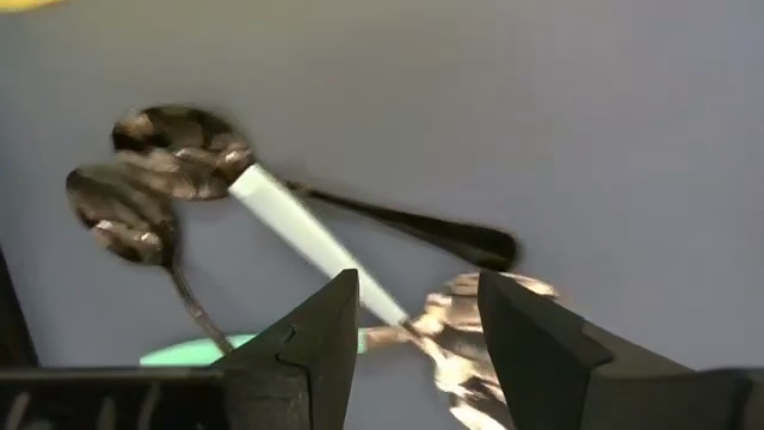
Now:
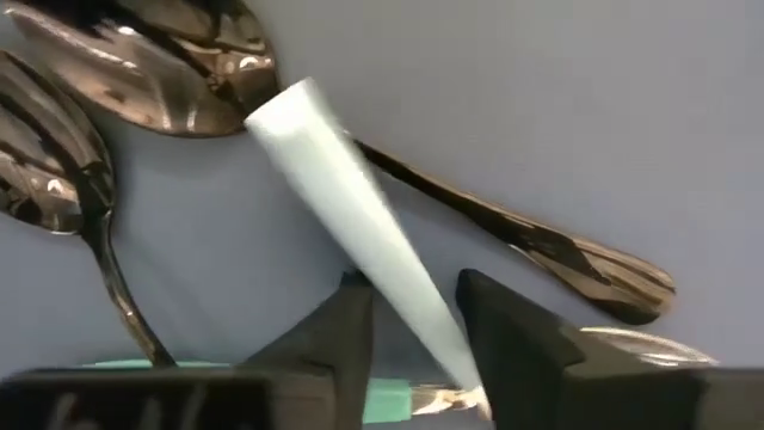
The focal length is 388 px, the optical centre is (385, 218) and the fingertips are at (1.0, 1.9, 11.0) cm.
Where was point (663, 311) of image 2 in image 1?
[519, 261]
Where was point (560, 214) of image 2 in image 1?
[445, 208]
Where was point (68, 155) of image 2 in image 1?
[151, 219]
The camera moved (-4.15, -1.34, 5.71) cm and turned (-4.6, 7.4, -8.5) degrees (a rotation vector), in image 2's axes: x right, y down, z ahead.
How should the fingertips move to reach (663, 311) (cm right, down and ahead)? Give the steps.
Match in image 1: (519, 261)
Lens distortion: small
Without the rotation = (519, 261) rotated by (4.6, -7.4, 8.5) degrees = (459, 244)
Shift in x = 459 - 663 = -204 px
Pixels from centre = 459 - 385 = 74 px
Depth = (focal length * move right - pixels from centre * move ahead) / shift = (388 * (-4.15) - 74 * 5.71) / (-204) = (-1610.2 - 422.54) / (-204) = -2032.74 / (-204) = 10.0 cm
Right of the camera = (x - centre x) * depth / focal length = (663 - 385) * 10.0 / 388 = 7.2 cm
Down from the camera = (y - centre y) * depth / focal length = (311 - 218) * 10.0 / 388 = 2.4 cm
Offset = (right, down, depth) - fingertips = (7.2, 2.4, 10.0) - (1.0, 1.9, 11.0) = (6.2, 0.5, -1.0) cm
Between the fingers? no
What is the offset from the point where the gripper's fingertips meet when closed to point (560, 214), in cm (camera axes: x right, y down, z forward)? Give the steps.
Match in image 1: (445, 208)
Lens distortion: small
Without the rotation = (445, 208) rotated by (4.6, -7.4, 8.5) degrees = (398, 182)
Shift in x = 398 - 560 = -162 px
Pixels from centre = 398 - 385 = 13 px
Depth = (focal length * move right - pixels from centre * move ahead) / shift = (388 * (-4.15) - 13 * 5.71) / (-162) = (-1610.2 - 74.23) / (-162) = -1684.43 / (-162) = 10.4 cm
Right of the camera = (x - centre x) * depth / focal length = (560 - 385) * 10.4 / 388 = 4.7 cm
Down from the camera = (y - centre y) * depth / focal length = (214 - 218) * 10.4 / 388 = -0.1 cm
Offset = (right, down, depth) - fingertips = (4.7, -0.1, 10.4) - (1.0, 1.9, 11.0) = (3.7, -2.0, -0.6) cm
Between the fingers? no
